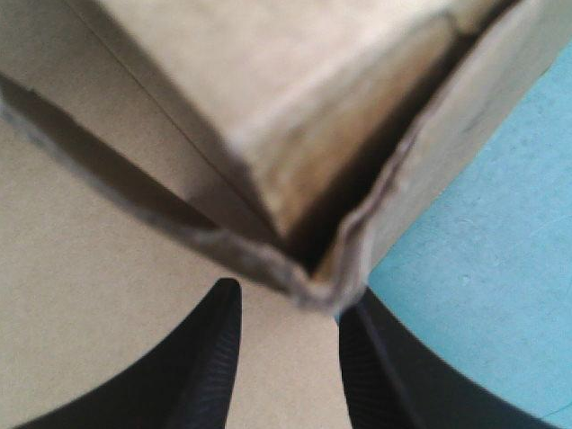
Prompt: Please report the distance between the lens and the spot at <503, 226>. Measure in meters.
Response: 0.215 meters

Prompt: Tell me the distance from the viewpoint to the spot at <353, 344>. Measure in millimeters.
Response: 102 millimeters

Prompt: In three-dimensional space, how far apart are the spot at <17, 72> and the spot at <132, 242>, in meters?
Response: 0.135 meters

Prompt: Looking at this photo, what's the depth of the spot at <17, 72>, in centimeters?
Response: 27.3 centimeters

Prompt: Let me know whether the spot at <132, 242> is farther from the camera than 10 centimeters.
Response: Yep

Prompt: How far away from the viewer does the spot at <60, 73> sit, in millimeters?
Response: 268 millimeters

